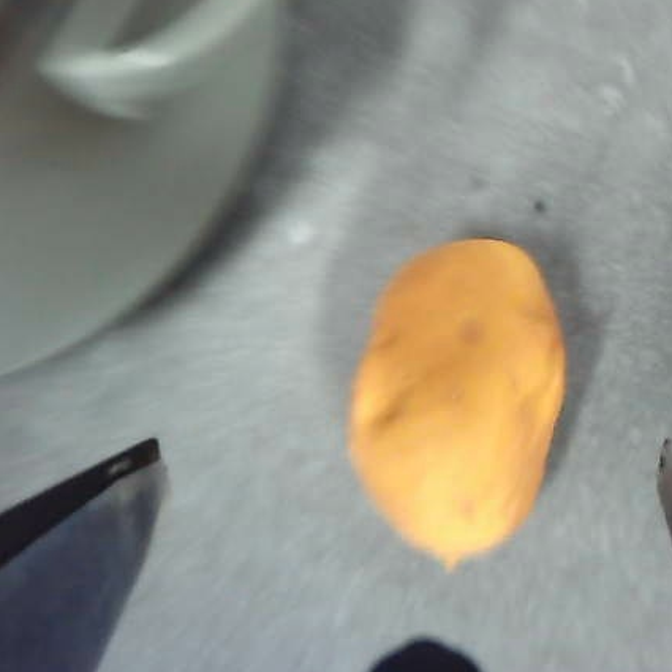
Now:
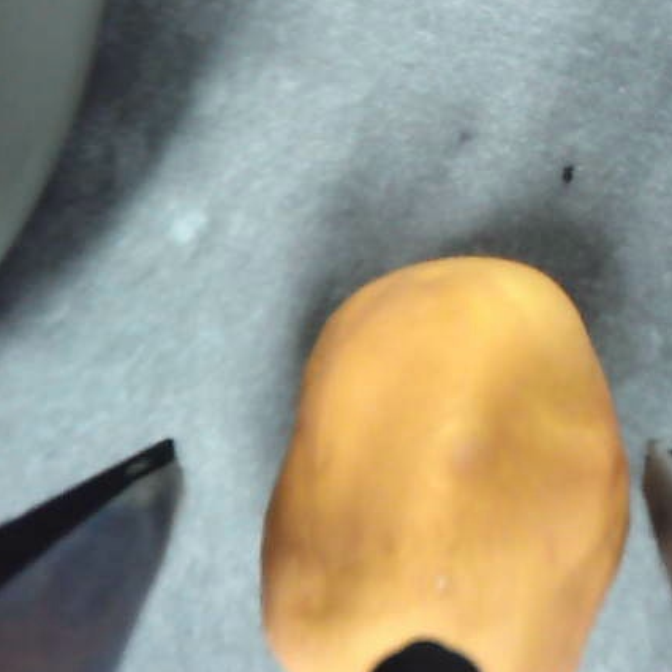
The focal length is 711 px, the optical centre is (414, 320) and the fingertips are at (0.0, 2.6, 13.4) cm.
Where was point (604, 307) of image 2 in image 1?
[561, 287]
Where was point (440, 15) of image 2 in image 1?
[462, 113]
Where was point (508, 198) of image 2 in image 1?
[502, 220]
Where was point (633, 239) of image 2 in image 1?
[580, 246]
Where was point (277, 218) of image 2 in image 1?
[357, 230]
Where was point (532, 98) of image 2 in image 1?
[517, 162]
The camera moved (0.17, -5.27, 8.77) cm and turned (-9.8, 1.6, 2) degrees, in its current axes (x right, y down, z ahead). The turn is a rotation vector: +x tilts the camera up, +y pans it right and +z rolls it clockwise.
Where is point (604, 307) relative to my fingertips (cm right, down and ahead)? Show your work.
In image 1: (561, 287)
Lens distortion: small
Corrected for the turn = (561, 287) rotated by (9.8, -1.6, -2) degrees = (540, 159)
Disparity in y = 159 - 307 = -148 px
Pixels from centre = 159 - 320 = -161 px
Depth = (focal length * move down - pixels from centre * move ahead) / disparity = (711 * (-5.27) - (-161) * 8.77) / (-148) = (-3746.97 - (-1411.97)) / (-148) = -2335 / (-148) = 15.8 cm
Right of the camera = (x - centre x) * depth / focal length = (604 - 414) * 15.8 / 711 = 4.2 cm
Down from the camera = (y - centre y) * depth / focal length = (307 - 320) * 15.8 / 711 = -0.3 cm
From the fingertips = (right, down, depth) - fingertips = (4.2, -0.3, 15.8) - (0.0, 2.6, 13.4) = (4.2, -2.9, 2.4) cm
Between the fingers? no
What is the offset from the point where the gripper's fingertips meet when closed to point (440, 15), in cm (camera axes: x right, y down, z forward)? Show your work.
In image 1: (462, 113)
Lens distortion: small
Corrected for the turn = (462, 113) rotated by (9.8, -1.6, -2) degrees = (435, -28)
Disparity in y = -28 - 15 = -43 px
Pixels from centre = -28 - 320 = -348 px
Depth = (focal length * move down - pixels from centre * move ahead) / disparity = (711 * (-5.27) - (-348) * 8.77) / (-43) = (-3746.97 - (-3051.96)) / (-43) = -695.01 / (-43) = 16.2 cm
Right of the camera = (x - centre x) * depth / focal length = (440 - 414) * 16.2 / 711 = 0.6 cm
Down from the camera = (y - centre y) * depth / focal length = (15 - 320) * 16.2 / 711 = -6.9 cm
From the fingertips = (right, down, depth) - fingertips = (0.6, -6.9, 16.2) - (0.0, 2.6, 13.4) = (0.6, -9.5, 2.8) cm
Between the fingers? no
